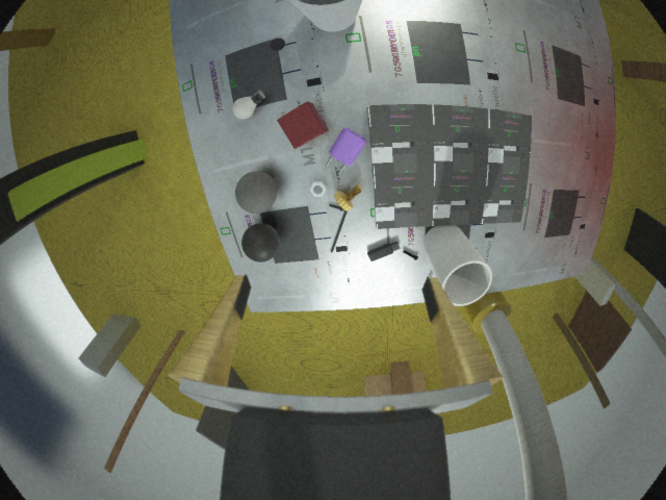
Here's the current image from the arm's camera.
Relative to my fingertips, how far to the side is the mug at (452, 255)? (in inches)
5.5 to the right
How far are the tips of the gripper jaws from the nut? (in inches)
8.9
Can you tell me the distance from the gripper's fingers to the ball at (260, 243)? (in inches)
8.7
Distance of the hex key from the lens? (in inches)
13.8
Closer to the jaws, the surface at (226, 248) or is it the cube at (302, 124)?
cube at (302, 124)
Determine whether the ball at (256, 192) is positioned to the right of the gripper in the frame. (Y/N)
N
